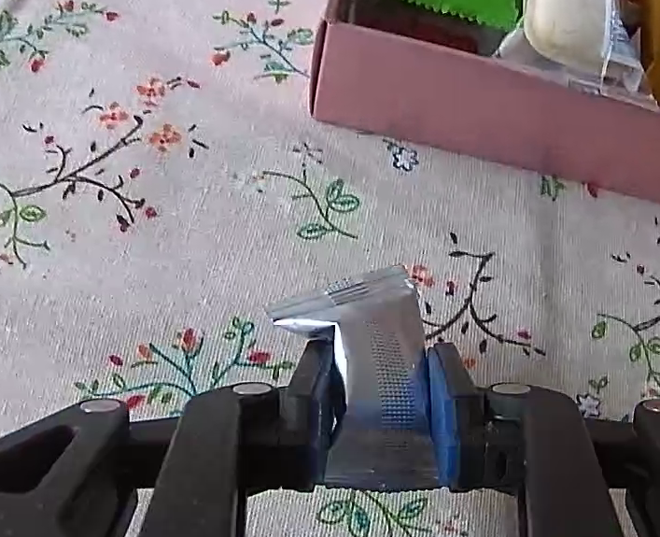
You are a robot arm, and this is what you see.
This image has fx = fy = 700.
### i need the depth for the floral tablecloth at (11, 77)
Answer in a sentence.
I'd say 211 millimeters.

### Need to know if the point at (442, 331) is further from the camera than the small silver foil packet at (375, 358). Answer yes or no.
yes

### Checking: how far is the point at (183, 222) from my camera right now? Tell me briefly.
Maybe 197 millimeters.

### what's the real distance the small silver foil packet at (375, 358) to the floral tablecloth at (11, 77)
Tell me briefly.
Around 160 millimeters.

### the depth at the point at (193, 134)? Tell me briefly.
209 millimeters or so.

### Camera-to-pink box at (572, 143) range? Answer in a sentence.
It's roughly 204 millimeters from the lens.

